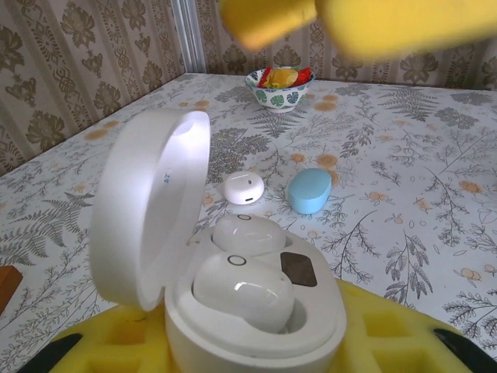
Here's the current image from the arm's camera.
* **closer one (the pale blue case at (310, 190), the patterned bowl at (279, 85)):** pale blue case
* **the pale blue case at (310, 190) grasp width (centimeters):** 4.7
